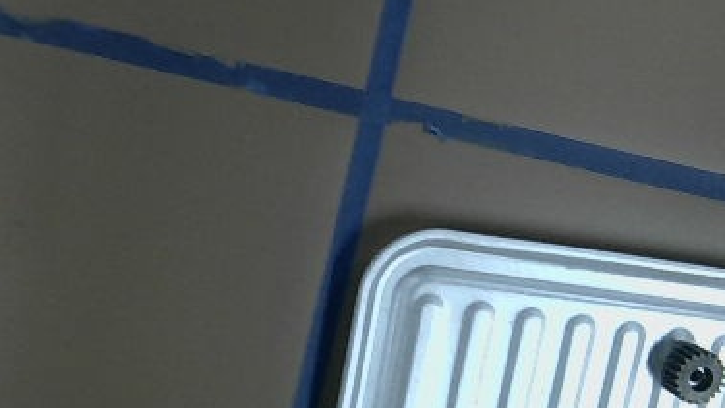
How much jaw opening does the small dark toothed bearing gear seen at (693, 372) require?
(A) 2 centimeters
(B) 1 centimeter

A

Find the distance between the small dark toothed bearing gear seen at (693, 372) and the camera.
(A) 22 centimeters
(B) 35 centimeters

B

